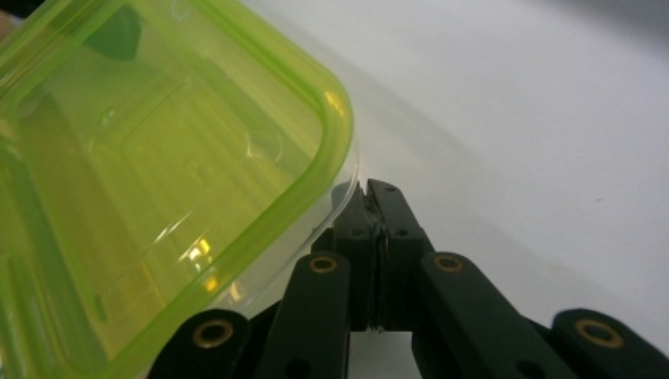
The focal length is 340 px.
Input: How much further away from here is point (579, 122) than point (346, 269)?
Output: 2.3 in
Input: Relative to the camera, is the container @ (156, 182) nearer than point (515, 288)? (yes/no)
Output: No
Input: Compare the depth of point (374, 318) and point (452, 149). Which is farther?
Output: Point (452, 149)
